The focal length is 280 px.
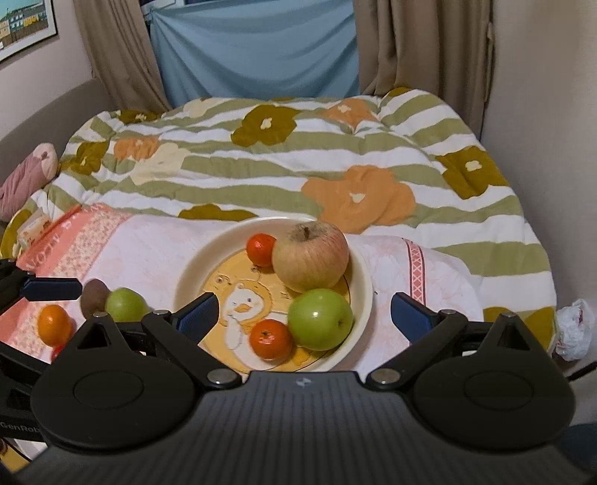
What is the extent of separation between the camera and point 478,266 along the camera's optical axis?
455 millimetres

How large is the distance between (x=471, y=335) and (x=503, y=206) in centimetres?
60.2

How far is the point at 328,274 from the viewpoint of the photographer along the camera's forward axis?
0.24 m

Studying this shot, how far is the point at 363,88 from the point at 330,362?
1262 mm

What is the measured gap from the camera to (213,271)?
0.31 metres

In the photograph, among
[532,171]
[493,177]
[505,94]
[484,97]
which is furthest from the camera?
[484,97]

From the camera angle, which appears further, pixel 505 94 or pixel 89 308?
pixel 505 94

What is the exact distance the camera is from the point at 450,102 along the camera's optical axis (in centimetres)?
107.7

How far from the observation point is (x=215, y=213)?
679 mm

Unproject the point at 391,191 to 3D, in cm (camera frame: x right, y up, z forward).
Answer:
(21.4, 9.6, 64.2)

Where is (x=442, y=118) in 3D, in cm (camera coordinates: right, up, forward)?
(48.3, 39.0, 81.7)

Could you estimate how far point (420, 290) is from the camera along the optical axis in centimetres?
26.8

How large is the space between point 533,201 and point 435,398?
3.391 ft

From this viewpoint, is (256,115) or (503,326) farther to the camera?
(256,115)

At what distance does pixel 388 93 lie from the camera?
3.376ft

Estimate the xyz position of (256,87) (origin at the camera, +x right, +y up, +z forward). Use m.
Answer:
(-0.252, 0.782, 1.356)

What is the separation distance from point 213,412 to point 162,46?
1.79 meters

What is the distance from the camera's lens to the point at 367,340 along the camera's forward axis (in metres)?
0.24

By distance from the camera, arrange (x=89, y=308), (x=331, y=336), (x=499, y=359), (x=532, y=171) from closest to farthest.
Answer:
(x=499, y=359)
(x=331, y=336)
(x=89, y=308)
(x=532, y=171)

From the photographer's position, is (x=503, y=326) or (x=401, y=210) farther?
(x=401, y=210)

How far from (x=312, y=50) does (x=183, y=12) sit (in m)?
0.77

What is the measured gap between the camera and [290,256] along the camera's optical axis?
24.4 cm

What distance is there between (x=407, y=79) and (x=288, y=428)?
120.3 centimetres
